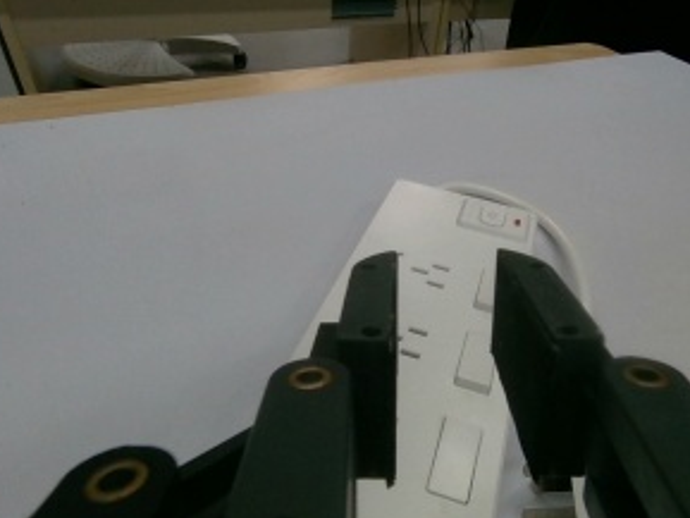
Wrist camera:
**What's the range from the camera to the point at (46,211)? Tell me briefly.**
Relative to the camera, the point at (46,211) sits at a depth of 30.8 cm.

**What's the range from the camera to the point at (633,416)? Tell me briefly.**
Relative to the camera, the point at (633,416) sits at a depth of 5.9 cm.

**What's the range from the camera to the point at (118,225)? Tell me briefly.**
Relative to the camera, the point at (118,225) sits at a depth of 30.1 cm.

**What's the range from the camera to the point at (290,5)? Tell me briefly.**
Relative to the camera, the point at (290,5) sits at a depth of 153.9 cm.

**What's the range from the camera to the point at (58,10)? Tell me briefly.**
Relative to the camera, the point at (58,10) sits at a depth of 132.7 cm.

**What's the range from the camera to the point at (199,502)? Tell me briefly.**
Relative to the camera, the point at (199,502) sits at a depth of 6.7 cm.

